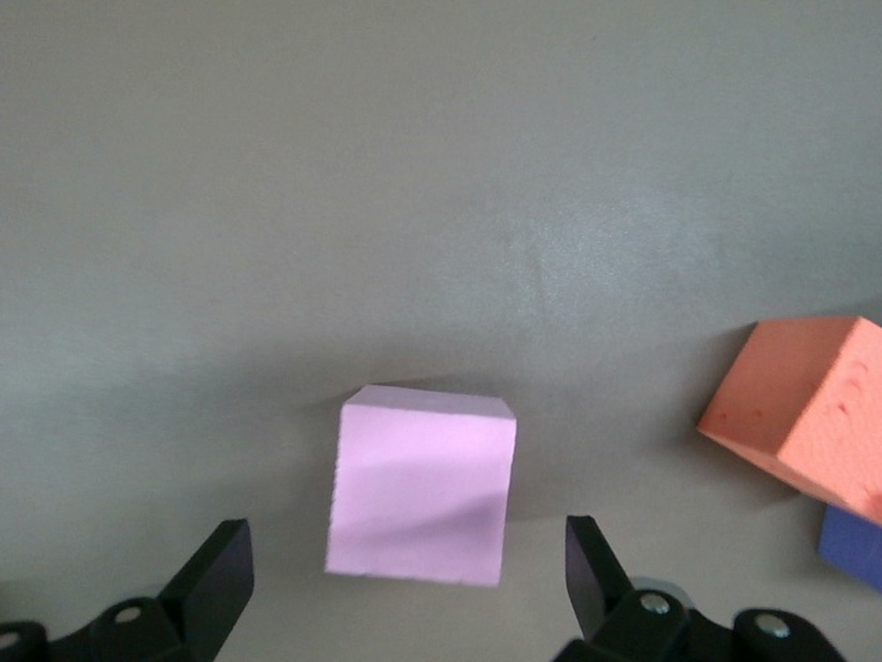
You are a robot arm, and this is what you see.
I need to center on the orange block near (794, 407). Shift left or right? right
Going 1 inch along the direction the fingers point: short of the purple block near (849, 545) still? yes
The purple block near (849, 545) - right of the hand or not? yes
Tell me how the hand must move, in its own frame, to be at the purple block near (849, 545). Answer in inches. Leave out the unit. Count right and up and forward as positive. 7.4, -1.6, 2.4
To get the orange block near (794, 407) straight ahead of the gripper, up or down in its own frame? up
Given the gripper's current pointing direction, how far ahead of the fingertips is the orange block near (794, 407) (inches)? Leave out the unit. 1.4
